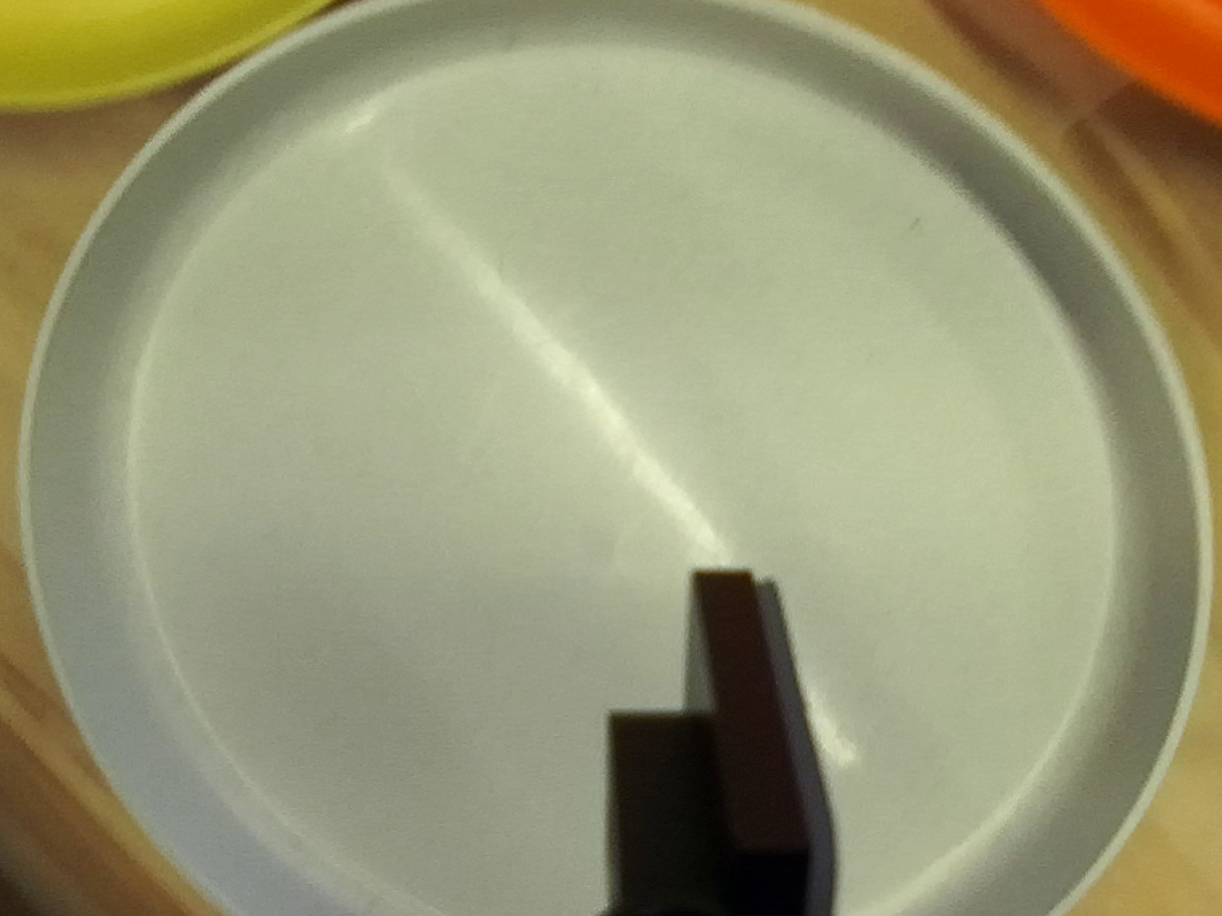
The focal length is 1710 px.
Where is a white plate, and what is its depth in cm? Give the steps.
Location: (557, 446)
Endpoints: (23, 528), (1205, 471)
Apparent span = √((1205 − 23)² + (528 − 471)²) = 1183 px
Actual span ≈ 24.8 cm
Depth = focal length × actual span / apparent span = 1710 × 24.8 / 1183 = 35.8 cm
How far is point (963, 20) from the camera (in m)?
0.32
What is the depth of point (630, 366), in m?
0.36
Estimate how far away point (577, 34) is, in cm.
33.3
